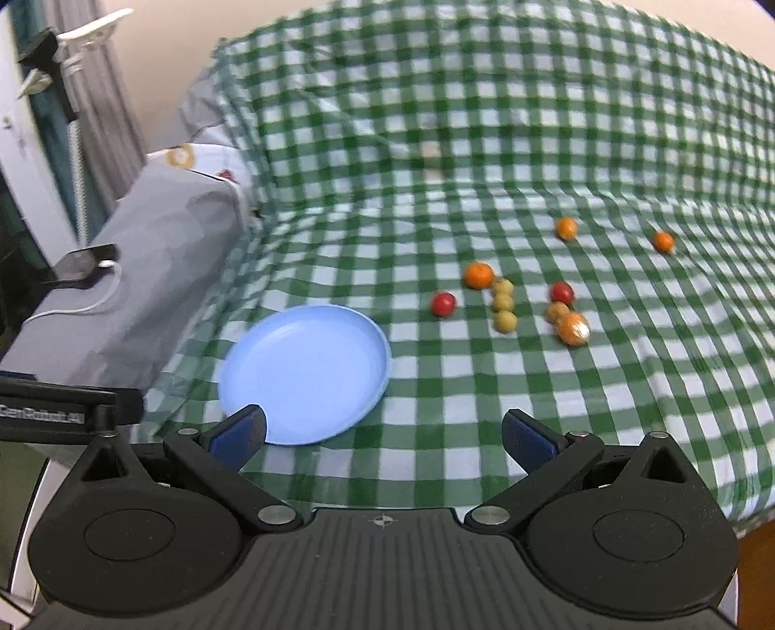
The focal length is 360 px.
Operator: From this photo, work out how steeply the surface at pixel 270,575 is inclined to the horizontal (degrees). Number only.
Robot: 38
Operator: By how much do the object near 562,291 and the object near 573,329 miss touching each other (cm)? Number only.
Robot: 4
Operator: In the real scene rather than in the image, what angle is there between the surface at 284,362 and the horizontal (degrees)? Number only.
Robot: 4
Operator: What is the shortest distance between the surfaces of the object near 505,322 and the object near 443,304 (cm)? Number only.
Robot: 5
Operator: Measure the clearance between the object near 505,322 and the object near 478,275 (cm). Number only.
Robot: 6
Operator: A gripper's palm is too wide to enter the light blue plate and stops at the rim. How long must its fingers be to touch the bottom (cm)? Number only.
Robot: 2
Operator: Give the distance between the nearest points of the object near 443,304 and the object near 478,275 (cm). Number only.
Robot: 4
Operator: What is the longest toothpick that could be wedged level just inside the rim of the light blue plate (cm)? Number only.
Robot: 19
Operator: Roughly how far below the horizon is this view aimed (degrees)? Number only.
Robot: 45
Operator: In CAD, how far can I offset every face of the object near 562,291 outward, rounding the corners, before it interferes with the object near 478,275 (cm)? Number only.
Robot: 8
